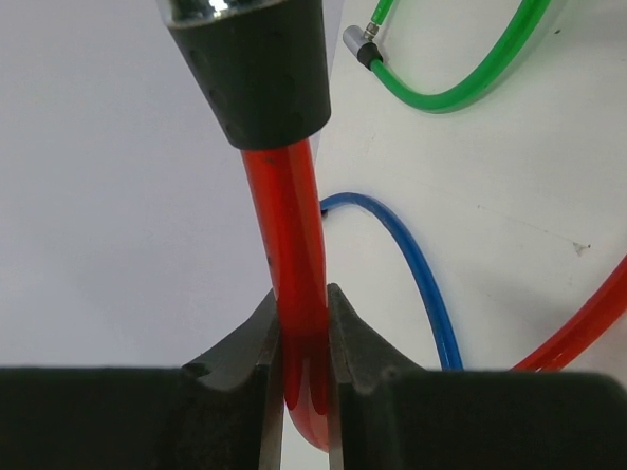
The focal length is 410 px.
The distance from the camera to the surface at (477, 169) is 26 cm.
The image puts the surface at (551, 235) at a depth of 20 cm.
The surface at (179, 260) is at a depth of 57 cm.
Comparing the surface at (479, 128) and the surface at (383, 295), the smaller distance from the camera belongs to the surface at (479, 128).
